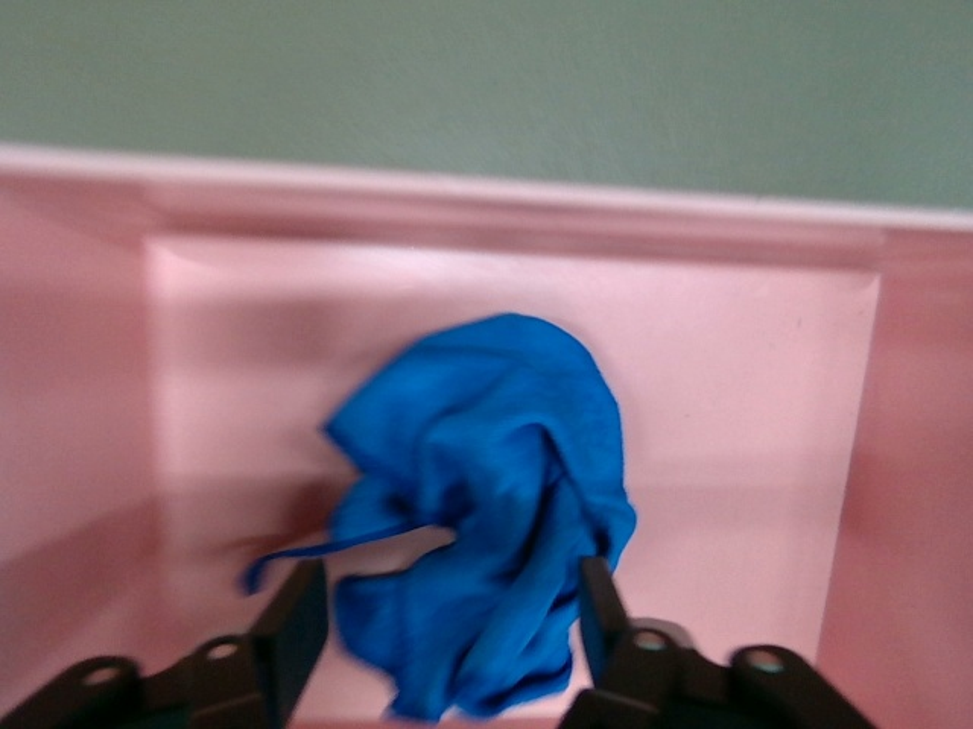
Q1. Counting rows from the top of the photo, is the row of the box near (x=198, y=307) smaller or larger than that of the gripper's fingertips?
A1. smaller

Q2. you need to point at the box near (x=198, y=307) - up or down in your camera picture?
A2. up

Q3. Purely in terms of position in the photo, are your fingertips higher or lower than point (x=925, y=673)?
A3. higher

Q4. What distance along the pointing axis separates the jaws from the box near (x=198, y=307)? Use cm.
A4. 7.5cm

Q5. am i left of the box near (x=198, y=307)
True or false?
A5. false

